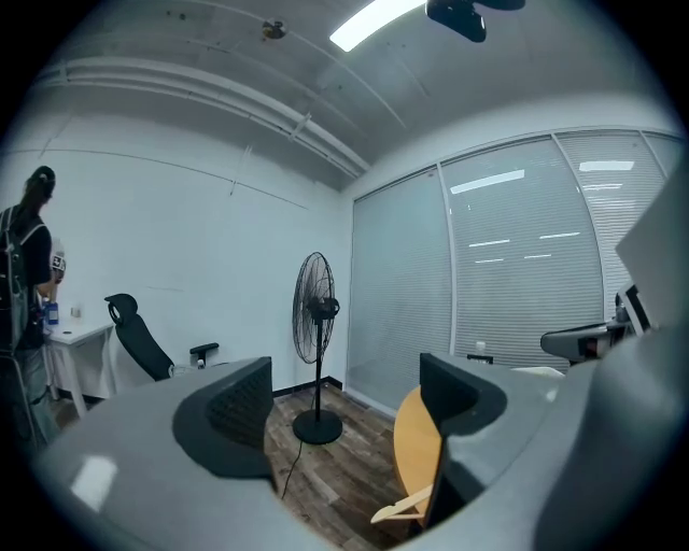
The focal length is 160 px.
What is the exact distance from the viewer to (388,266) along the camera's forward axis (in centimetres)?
145.2

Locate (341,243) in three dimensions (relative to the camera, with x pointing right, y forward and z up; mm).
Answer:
(-46, 1931, 390)

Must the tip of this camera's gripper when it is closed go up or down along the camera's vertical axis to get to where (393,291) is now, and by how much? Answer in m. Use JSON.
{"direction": "down", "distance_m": 0.079}

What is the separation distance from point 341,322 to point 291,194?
4.949 feet

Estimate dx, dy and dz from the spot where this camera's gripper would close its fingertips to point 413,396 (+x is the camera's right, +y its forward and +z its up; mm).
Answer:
(247, 390, -399)

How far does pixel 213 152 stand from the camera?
104.1cm

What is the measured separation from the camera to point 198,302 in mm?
991

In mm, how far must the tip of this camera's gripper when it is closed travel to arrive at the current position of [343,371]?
1827

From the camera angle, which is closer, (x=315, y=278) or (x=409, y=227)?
(x=315, y=278)

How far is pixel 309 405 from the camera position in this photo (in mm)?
1276

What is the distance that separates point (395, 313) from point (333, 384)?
1.16m

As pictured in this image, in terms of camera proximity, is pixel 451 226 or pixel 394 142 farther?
pixel 394 142

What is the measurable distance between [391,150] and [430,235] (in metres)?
1.16

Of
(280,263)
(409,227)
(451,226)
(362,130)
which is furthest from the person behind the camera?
(362,130)

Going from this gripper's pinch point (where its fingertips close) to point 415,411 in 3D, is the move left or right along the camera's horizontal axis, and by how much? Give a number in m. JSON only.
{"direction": "right", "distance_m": 0.215}

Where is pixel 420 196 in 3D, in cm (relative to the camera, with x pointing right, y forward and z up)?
(66.1, 128.0, 70.6)

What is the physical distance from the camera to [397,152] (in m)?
1.47

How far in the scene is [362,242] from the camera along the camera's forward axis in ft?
5.63

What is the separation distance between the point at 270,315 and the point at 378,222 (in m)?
1.38

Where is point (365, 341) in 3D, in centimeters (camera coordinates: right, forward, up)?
(19.4, 151.4, -64.2)

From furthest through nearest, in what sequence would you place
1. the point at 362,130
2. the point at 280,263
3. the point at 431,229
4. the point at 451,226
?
the point at 362,130 > the point at 280,263 > the point at 431,229 > the point at 451,226

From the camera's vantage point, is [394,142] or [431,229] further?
[394,142]

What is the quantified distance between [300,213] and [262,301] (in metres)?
1.00

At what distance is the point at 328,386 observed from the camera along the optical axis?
1.64m

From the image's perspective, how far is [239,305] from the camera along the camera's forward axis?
120.6cm

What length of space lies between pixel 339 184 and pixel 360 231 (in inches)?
35.33

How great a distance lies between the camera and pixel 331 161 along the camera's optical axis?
1.63 m
